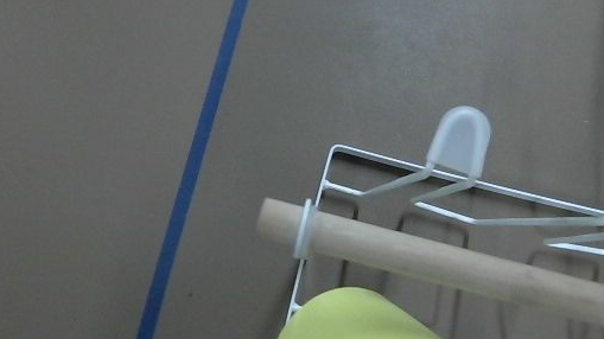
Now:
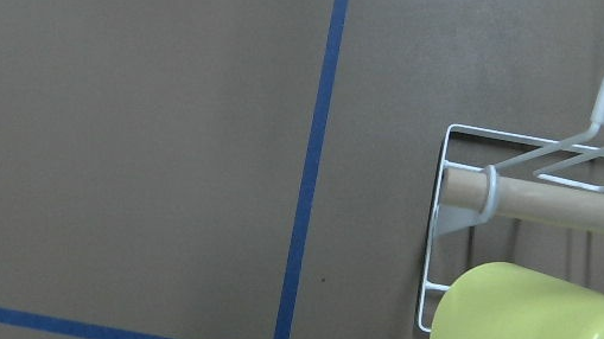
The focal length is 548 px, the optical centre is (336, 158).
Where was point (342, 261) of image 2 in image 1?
[212, 277]
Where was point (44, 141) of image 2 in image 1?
out of view
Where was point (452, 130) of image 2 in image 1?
[336, 151]
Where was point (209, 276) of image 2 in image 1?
[69, 284]
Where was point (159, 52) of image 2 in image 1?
[41, 43]
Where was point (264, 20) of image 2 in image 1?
[156, 20]
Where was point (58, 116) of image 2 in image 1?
out of view
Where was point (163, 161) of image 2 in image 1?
[32, 159]
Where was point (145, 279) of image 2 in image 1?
[0, 283]
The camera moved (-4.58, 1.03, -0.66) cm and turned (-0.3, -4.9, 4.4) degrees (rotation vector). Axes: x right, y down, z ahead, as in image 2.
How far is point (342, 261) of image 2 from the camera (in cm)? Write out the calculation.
Same point in image 1: (212, 277)
Lens distortion: small
Corrected for the turn = (212, 277) rotated by (0.3, 4.9, -4.4) degrees = (270, 280)
Parallax in x = 270 - 342 = -72 px
Pixels from centre = 270 - 336 = -66 px
Depth = (focal length × move right - pixels from centre × move ahead) / parallax = (548 × (-4.58) - (-66) × (-0.66)) / (-72) = (-2509.84 - 43.56) / (-72) = -2553.4 / (-72) = 35.5 cm
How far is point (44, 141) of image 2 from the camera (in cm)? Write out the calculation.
Same point in image 1: out of view, so can't triangulate
Depth ≈ 38.9 cm
